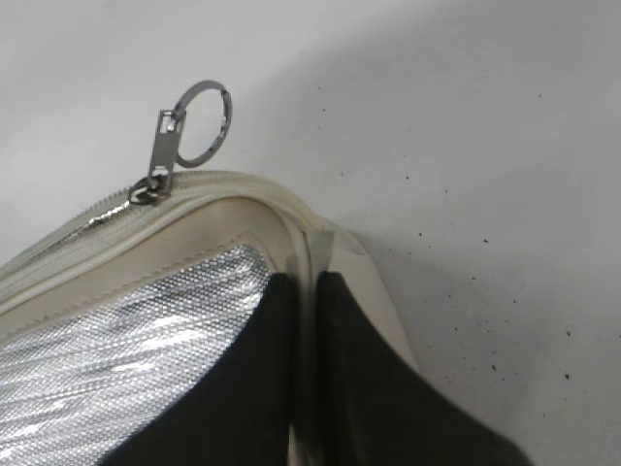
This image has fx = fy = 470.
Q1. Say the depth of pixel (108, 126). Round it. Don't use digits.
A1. twenty-nine centimetres

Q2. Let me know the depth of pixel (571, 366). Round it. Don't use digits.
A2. twenty-two centimetres

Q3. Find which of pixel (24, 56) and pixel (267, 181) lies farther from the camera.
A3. pixel (24, 56)

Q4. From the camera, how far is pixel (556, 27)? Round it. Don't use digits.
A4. twenty-three centimetres

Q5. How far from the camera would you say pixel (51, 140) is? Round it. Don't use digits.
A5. thirty centimetres

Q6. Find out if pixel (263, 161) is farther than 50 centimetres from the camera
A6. no

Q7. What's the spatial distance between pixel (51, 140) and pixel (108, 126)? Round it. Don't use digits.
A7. four centimetres

